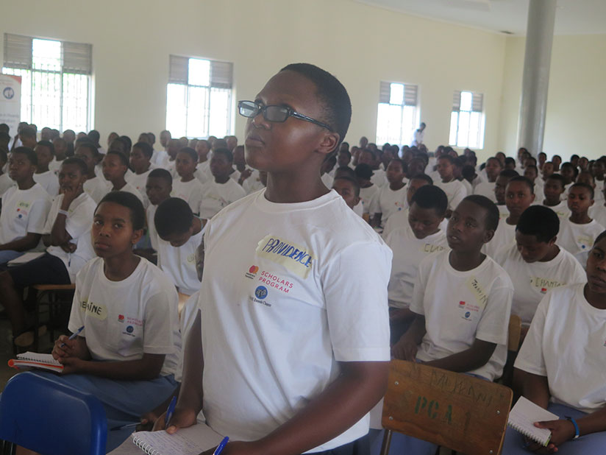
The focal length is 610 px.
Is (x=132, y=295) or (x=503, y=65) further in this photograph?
(x=503, y=65)

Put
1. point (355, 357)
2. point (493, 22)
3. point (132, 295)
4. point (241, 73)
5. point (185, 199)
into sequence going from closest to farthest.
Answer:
point (355, 357)
point (132, 295)
point (185, 199)
point (241, 73)
point (493, 22)

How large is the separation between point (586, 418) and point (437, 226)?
1831 millimetres

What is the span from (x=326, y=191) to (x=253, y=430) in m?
0.49

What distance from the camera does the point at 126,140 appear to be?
8375mm

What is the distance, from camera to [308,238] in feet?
3.70

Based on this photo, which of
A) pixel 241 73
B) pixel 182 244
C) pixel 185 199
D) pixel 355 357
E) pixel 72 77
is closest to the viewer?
pixel 355 357

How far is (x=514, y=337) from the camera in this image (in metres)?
2.68

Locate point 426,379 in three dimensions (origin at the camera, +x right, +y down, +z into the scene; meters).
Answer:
(0.36, 0.45, 1.79)

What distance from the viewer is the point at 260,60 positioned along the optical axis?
1405 cm

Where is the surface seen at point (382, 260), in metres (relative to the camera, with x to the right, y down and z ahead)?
(0.15, 0.06, 1.12)

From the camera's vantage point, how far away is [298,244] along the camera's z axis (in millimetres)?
1133

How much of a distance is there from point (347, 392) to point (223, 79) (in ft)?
43.4

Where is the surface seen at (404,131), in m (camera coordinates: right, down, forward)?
(2.93, -2.78, 17.66)

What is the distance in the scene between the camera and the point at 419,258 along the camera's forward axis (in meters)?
3.62

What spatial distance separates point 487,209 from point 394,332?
2.79 feet

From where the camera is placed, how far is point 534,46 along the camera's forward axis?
12.0 metres

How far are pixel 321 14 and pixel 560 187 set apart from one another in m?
10.7

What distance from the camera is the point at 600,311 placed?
7.33 feet

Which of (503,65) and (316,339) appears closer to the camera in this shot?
(316,339)

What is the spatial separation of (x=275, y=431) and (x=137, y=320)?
1461 millimetres

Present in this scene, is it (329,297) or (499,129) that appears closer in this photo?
(329,297)

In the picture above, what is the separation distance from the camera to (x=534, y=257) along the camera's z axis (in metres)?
3.20
